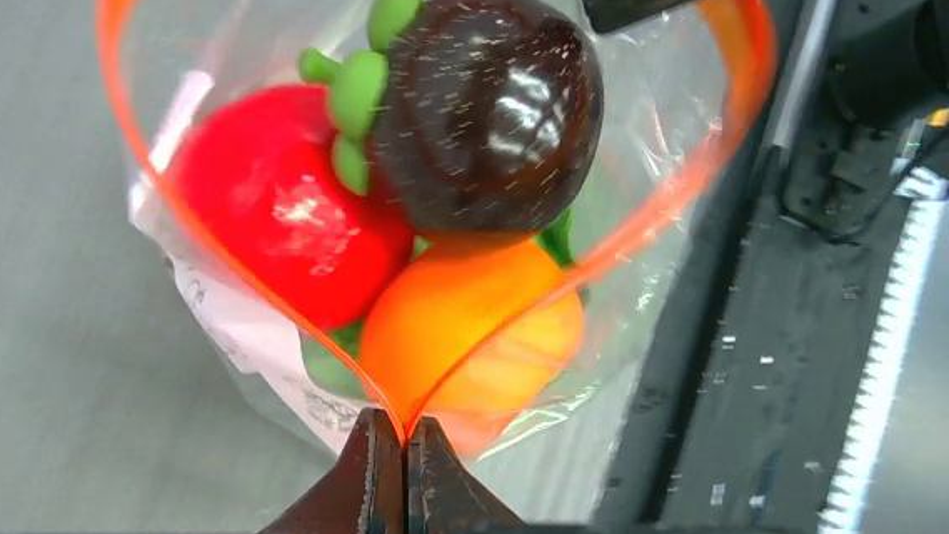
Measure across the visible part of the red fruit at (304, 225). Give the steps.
Physical size ≈ 7.2 cm
Opposite edges: (228, 105), (361, 315)
Apparent size = √((361 − 228)² + (315 − 105)²) = 249 px
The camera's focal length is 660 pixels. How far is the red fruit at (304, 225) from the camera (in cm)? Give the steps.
Depth = focal length × physical size ÷ apparent size = 660 × 7.2 ÷ 249 = 19.1 cm
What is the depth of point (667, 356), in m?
0.40
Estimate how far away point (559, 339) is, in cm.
19.3
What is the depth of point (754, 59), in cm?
14.9
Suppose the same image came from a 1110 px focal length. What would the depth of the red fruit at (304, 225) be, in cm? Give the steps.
Depth = focal length × physical size ÷ apparent size = 1110 × 7.2 ÷ 249 = 32.1 cm
